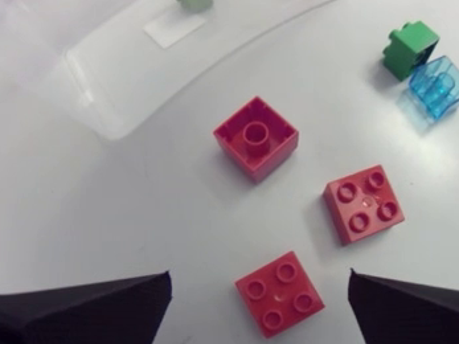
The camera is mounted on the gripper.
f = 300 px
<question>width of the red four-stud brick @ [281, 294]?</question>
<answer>3.2 centimetres</answer>
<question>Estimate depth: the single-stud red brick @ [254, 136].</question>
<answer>15.7 centimetres</answer>
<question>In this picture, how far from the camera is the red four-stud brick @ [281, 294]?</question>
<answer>13.3 centimetres</answer>
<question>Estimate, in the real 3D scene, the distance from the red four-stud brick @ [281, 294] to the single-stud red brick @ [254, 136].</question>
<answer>8.1 centimetres</answer>
